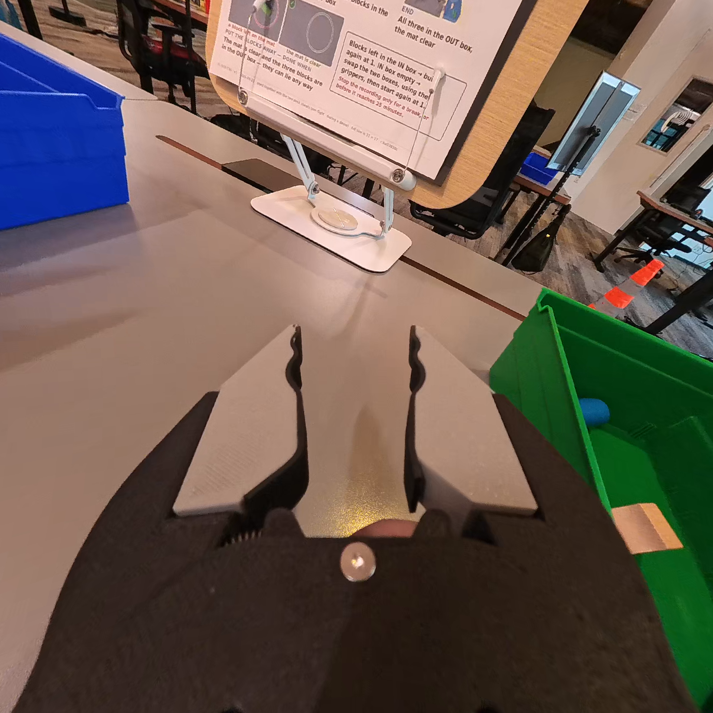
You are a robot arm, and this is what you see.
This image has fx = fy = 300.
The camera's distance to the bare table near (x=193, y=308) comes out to 27.0 cm.
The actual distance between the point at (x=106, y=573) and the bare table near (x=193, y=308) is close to 25.5 cm.
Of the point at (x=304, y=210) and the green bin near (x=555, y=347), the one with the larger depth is the point at (x=304, y=210).
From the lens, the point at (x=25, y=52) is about 29.6 cm away.
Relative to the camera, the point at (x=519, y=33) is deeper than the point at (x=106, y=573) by 19.6 cm.
